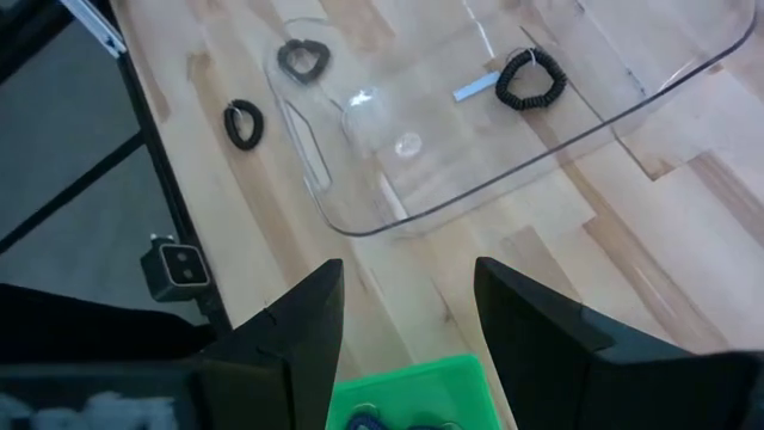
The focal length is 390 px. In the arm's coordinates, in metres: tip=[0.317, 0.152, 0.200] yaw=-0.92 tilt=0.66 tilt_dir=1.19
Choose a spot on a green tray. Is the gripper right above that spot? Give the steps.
Green tray: at (431, 393)
Where the gripper would land: (492, 288)
Offset right in the image ~ -0.048 m
Offset up in the image ~ -0.078 m
Image right, in the arm's axes = (cos(yaw), sin(yaw)) = (cos(-0.92), sin(-0.92)) = (0.606, -0.796)
Image up, in the arm's axes = (-sin(yaw), cos(yaw)) = (0.796, 0.606)
Move = offset right * image right + offset up * image up = -0.048 * (0.606, -0.796) + (-0.078) * (0.796, 0.606) = (-0.091, -0.009) m
Target = tip + move = (0.317, 0.152) + (-0.091, -0.009) = (0.226, 0.143) m
Distance to move = sqrt((-0.091)**2 + (-0.009)**2) = 0.091 m
Lined up (within 0.02 m)? 0.091 >= 0.02, so no
